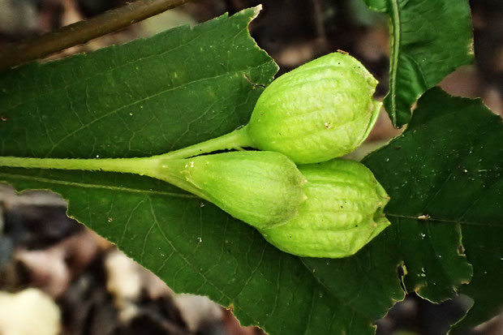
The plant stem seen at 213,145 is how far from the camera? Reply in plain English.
Its depth is about 5 in.
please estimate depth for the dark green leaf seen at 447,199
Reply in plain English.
It's about 5 in away.
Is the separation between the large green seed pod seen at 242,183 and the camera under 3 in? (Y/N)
N
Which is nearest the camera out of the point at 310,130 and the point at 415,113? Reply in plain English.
The point at 310,130 is nearer.
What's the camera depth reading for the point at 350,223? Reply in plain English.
I'd say 5 in.
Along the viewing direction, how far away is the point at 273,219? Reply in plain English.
Looks like 5 in.
